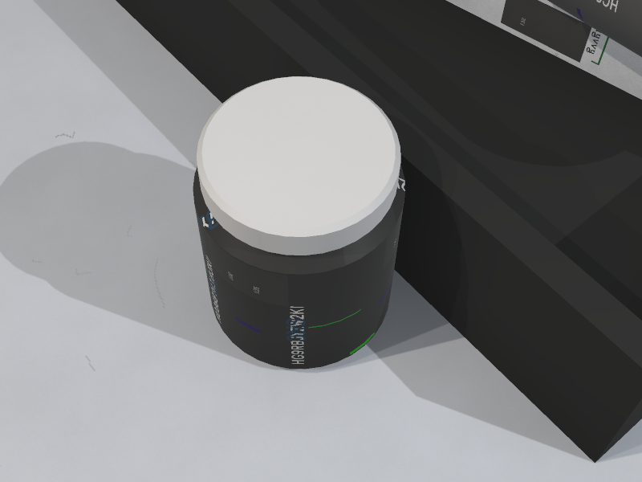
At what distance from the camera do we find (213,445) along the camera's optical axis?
1.188 feet

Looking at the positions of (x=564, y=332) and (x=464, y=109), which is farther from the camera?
(x=464, y=109)

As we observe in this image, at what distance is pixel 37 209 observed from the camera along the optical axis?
0.422m

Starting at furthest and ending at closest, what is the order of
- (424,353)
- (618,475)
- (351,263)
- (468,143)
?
(468,143), (424,353), (618,475), (351,263)

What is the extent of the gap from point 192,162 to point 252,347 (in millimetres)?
109

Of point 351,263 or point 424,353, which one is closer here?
point 351,263

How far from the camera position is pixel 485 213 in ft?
1.088

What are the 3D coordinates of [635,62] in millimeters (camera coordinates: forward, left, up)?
(443, -149, 84)

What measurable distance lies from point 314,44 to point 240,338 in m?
0.121

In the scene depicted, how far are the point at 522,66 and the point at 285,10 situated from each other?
126 millimetres

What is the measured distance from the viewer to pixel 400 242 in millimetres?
387

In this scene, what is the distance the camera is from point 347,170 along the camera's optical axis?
312mm

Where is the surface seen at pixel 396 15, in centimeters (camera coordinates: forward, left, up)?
(48.8, -3.9, 11.7)

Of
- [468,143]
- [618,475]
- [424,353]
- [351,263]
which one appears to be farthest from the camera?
[468,143]

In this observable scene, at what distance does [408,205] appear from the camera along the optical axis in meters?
0.363

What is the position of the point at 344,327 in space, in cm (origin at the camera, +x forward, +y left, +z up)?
(35.3, -0.9, -3.2)

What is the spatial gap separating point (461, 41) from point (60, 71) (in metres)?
0.203

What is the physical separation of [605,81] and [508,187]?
86 millimetres

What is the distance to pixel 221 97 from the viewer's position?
0.455 m

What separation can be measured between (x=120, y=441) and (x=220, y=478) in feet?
0.137

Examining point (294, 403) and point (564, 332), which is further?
point (294, 403)

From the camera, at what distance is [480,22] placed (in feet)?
1.594

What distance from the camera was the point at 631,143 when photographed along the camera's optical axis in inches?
17.44
